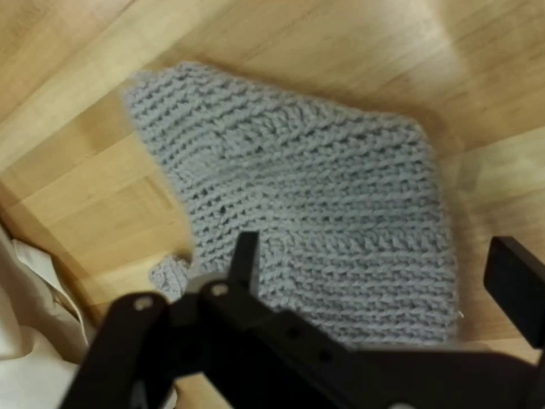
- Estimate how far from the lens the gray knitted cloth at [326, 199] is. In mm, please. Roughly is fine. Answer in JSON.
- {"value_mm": 194}
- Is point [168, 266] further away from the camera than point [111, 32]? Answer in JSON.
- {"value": true}
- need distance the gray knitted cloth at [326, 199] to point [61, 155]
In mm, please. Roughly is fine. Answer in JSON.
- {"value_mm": 204}
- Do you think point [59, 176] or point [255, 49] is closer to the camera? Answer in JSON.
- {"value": "point [255, 49]"}
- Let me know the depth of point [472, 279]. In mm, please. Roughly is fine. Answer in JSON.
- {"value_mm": 215}
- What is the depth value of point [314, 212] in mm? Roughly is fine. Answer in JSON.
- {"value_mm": 201}
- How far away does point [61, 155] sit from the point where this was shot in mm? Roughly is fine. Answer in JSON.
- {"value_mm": 300}
